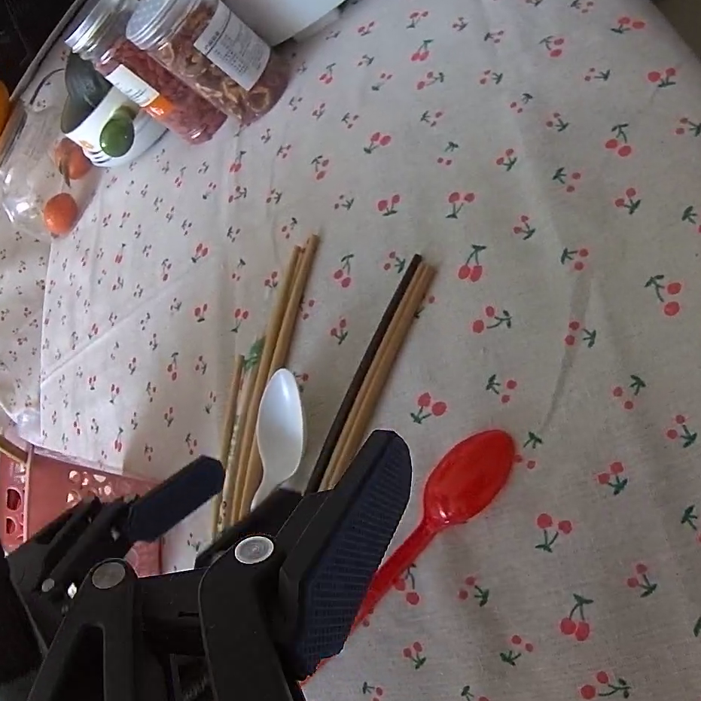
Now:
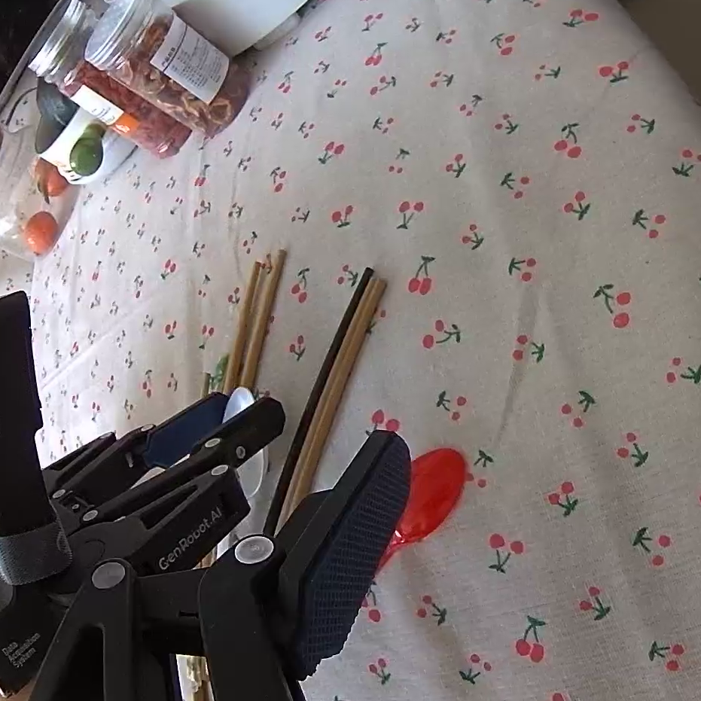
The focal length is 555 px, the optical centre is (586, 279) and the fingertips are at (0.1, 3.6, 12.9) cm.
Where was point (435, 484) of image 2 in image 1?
[481, 466]
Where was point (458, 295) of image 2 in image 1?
[508, 283]
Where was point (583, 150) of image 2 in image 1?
[632, 149]
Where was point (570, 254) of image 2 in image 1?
[620, 245]
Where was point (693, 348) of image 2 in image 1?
out of view
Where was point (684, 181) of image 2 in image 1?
out of view
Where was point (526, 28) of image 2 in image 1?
[575, 32]
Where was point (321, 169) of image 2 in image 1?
[366, 159]
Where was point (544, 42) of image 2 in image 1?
[593, 46]
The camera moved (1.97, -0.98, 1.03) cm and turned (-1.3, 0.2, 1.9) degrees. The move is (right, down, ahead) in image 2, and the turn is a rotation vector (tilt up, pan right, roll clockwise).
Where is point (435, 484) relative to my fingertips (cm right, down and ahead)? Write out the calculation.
Same point in image 1: (481, 466)
Lens distortion: too large to triangulate
Depth ≈ 20.3 cm
Right of the camera ≈ -6.0 cm
Down from the camera ≈ 8.1 cm
Offset = (right, down, depth) − fingertips = (-6.0, 8.1, 20.3) − (0.1, 3.6, 12.9) = (-6.1, 4.5, 7.4) cm
Is that point where the fingertips would close? no
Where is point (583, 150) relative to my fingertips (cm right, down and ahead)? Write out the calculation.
Same point in image 1: (632, 149)
Lens distortion: small
Corrected for the turn = (632, 149) rotated by (1.3, -0.2, -1.9) degrees = (626, 134)
Parallax in x = 626 − 583 = 43 px
Pixels from centre = 626 − 586 = 40 px
Depth = (focal length × move right − pixels from centre × move ahead) / parallax = (555 × 1.97 − 40 × 1.03) / 43 = (1093.35 − 41.2) / 43 = 1052.15 / 43 = 24.5 cm
Right of the camera = (x − centre x) × depth / focal length = (583 − 586) × 24.5 / 555 = -0.1 cm
Down from the camera = (y − centre y) × depth / focal length = (150 − 279) × 24.5 / 555 = -5.7 cm
Offset = (right, down, depth) − fingertips = (-0.1, -5.7, 24.5) − (0.1, 3.6, 12.9) = (-0.2, -9.3, 11.6) cm
Is that point where the fingertips would close? no
